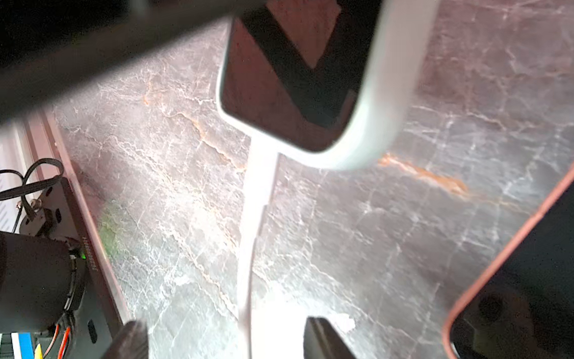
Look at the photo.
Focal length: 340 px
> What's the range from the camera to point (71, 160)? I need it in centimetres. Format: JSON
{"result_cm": 31.0}
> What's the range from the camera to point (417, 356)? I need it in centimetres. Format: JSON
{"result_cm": 16.1}
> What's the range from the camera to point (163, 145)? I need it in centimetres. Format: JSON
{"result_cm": 25.8}
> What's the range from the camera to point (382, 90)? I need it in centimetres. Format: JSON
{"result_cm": 6.4}
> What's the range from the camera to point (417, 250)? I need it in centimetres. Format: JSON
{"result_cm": 17.1}
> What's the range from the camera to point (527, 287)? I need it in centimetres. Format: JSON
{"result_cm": 14.6}
